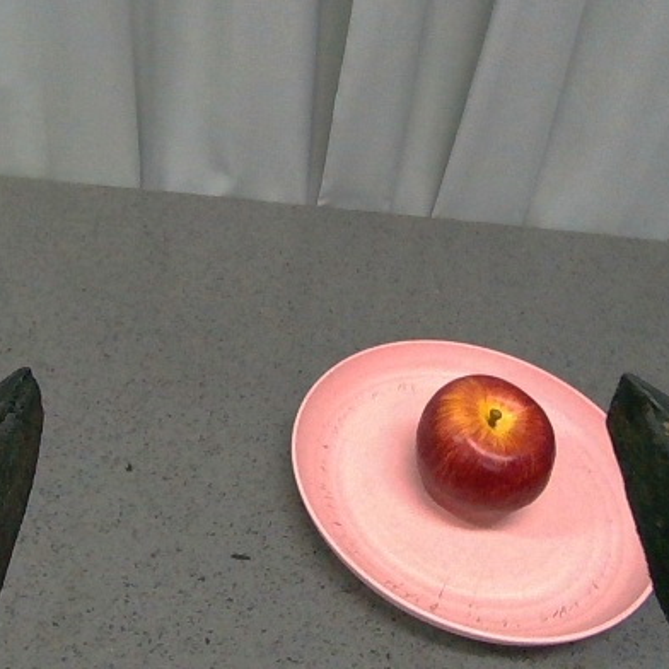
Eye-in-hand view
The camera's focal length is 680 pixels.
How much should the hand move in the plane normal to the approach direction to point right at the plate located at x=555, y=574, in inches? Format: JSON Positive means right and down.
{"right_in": 6.3, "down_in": 10.8}
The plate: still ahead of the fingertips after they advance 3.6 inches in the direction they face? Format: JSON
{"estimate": true}
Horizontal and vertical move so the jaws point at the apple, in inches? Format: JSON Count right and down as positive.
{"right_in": 4.7, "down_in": 8.3}
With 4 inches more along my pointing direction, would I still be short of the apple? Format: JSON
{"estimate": true}
